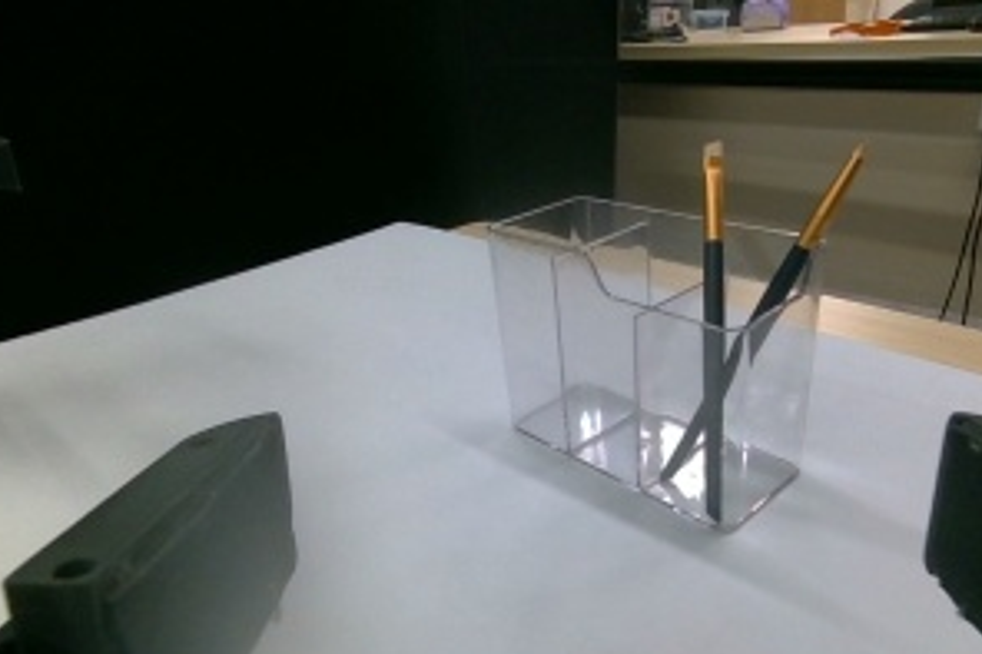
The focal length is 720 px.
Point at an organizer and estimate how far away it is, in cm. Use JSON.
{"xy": [588, 350], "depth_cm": 28.9}
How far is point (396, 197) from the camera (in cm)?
160.7
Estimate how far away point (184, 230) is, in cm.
129.4
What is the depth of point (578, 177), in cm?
145.2
